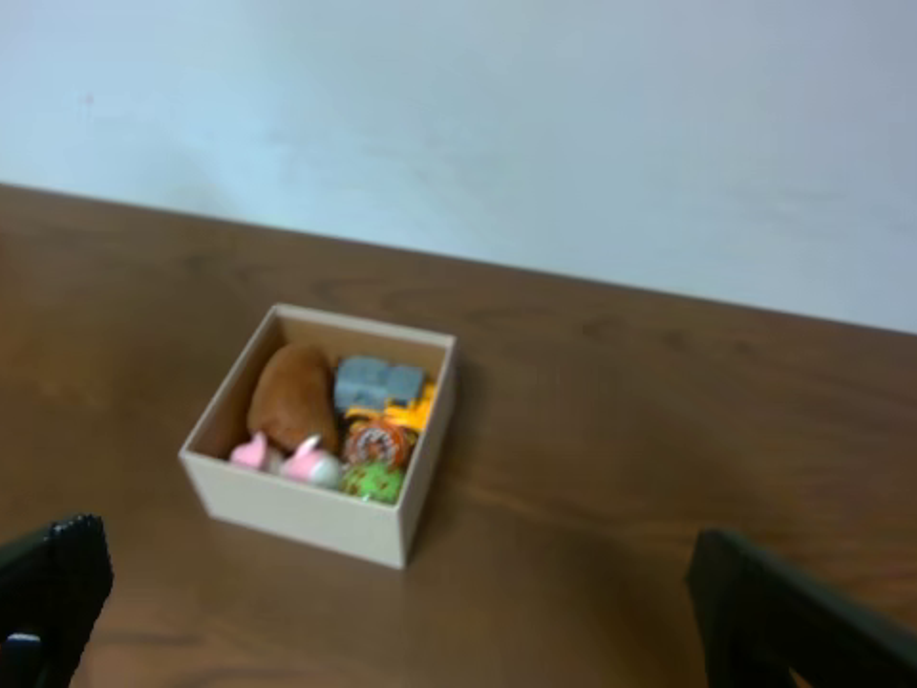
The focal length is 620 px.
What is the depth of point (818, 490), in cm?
56.2
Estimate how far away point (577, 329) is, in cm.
72.0
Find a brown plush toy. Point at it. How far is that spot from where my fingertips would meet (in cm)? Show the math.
Where the fingertips would meet: at (392, 569), depth ≈ 9.5 cm
Brown plush toy: at (291, 413), depth ≈ 56.1 cm
Ahead = object depth - fingertip depth = 56.1 - 9.5 = 46.6 cm
Right of the fingertips ≈ -9.2 cm
Down from the fingertips ≈ 3.0 cm
Distance = sqrt(ahead^2 + right^2 + down^2) = sqrt(46.6^2 + (-9.2)^2 + 3.0^2) = 47.6 cm
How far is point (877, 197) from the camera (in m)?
0.604
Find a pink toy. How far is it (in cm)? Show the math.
Position in the image: (312, 467)
Edges: (292, 454), (340, 467)
Size in pixels = sqrt((340 - 292)^2 + (467 - 454)^2) = 50 px
Actual size ≈ 4.6 cm
Depth = focal length * actual size / size in pixels = 620 * 4.6 / 50 = 57.0 cm
